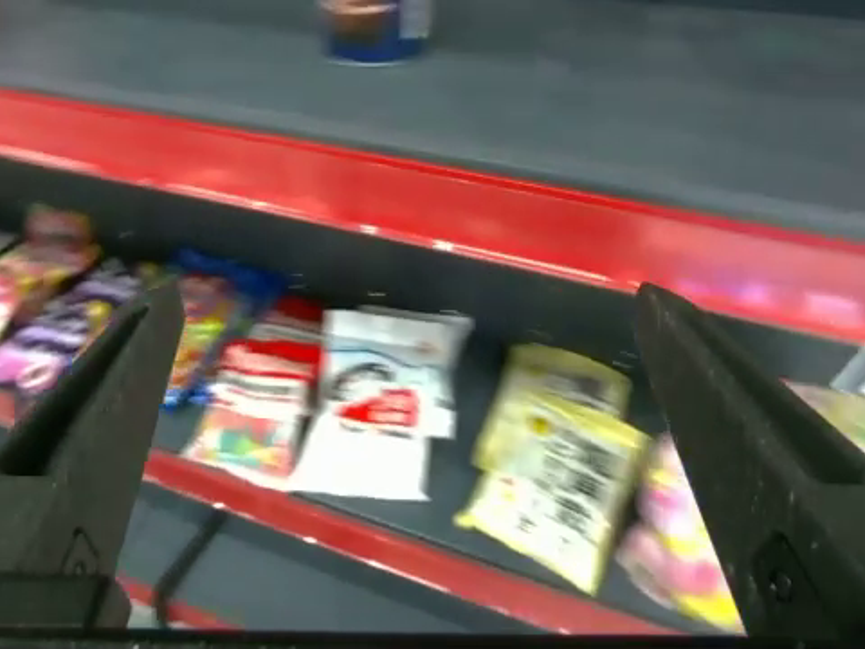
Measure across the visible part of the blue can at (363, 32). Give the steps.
Actual size ≈ 6.4 cm
Edge pixels: (327, 32), (427, 32)
Size in the image = 427 − 327 = 100 px
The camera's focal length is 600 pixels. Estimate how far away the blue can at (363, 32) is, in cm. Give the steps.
Distance = focal length × actual size ÷ size in the image = 600 × 6.4 ÷ 100 = 38.4 cm
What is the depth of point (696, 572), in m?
0.496
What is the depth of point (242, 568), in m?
0.962
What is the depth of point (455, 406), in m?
0.702
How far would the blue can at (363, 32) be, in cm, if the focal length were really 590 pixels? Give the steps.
Distance = focal length × actual size ÷ size in the image = 590 × 6.4 ÷ 100 = 37.8 cm
